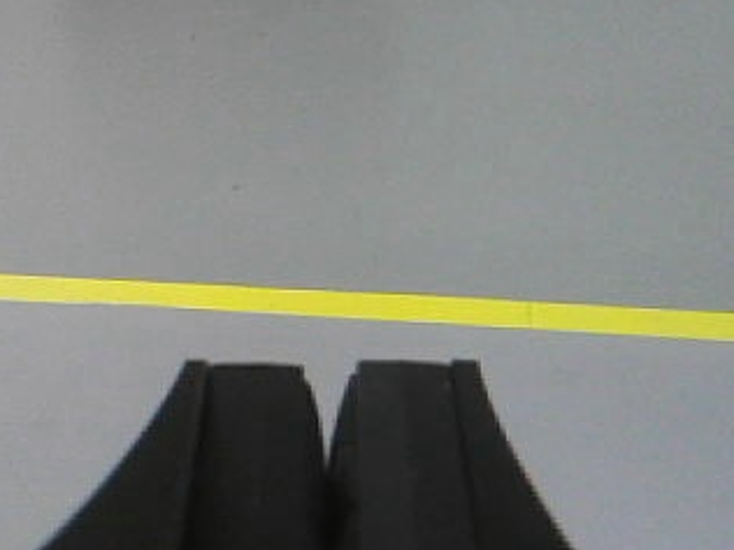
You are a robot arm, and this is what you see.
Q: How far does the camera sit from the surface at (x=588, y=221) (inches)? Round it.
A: 66
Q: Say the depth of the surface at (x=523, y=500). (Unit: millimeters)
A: 105
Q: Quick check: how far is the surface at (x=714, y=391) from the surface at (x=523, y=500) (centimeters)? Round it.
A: 135
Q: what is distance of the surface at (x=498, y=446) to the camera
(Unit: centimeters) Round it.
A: 11
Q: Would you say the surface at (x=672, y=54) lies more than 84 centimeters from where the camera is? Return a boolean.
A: true
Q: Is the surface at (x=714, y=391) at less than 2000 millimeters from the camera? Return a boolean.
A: true
